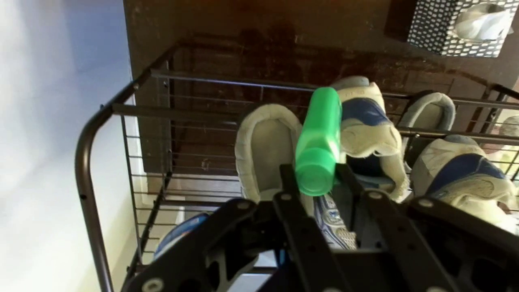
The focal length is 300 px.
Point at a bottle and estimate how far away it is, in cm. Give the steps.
Location: (320, 125)
Edge pixels: (298, 140), (339, 142)
Size in the image = sqrt((339 - 298)^2 + (142 - 140)^2) = 41 px
Actual size: about 2.4 cm
Distance = focal length * actual size / size in the image = 300 * 2.4 / 41 = 17.6 cm
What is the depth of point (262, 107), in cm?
33.6
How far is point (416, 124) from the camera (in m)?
0.56
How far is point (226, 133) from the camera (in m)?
0.74
